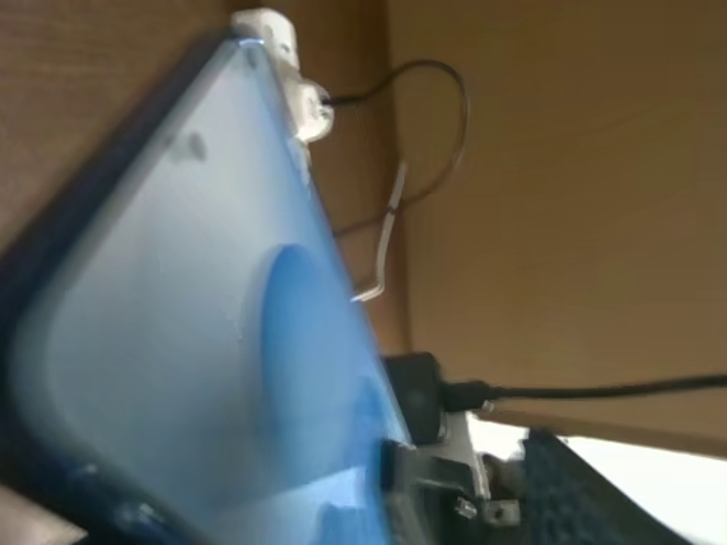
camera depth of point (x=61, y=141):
27.8 centimeters
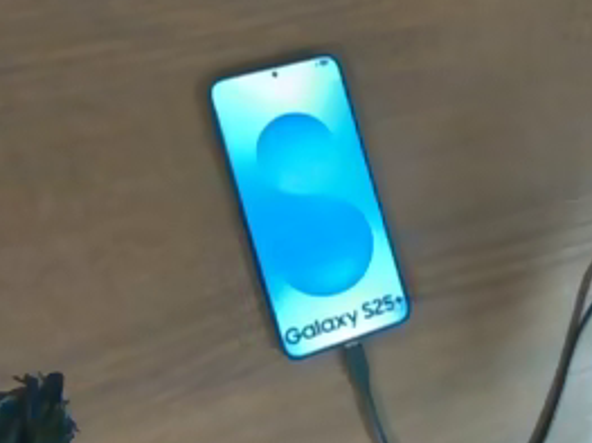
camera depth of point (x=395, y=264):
41.7 centimeters
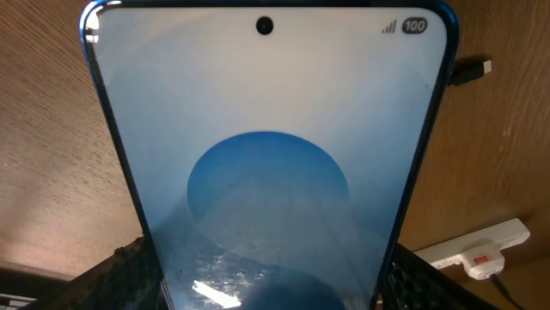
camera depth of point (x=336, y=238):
8.0 centimeters
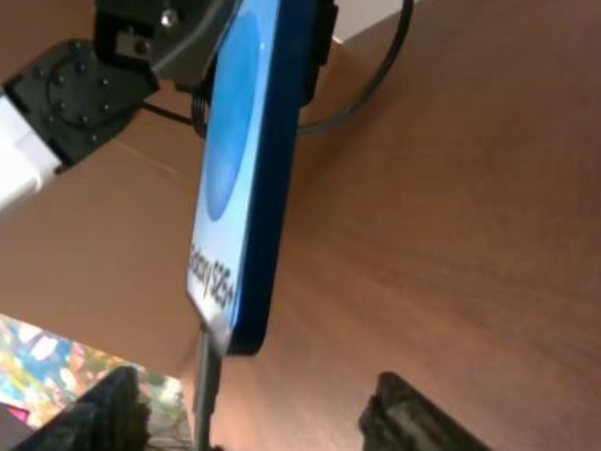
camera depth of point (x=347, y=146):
70.9 centimeters
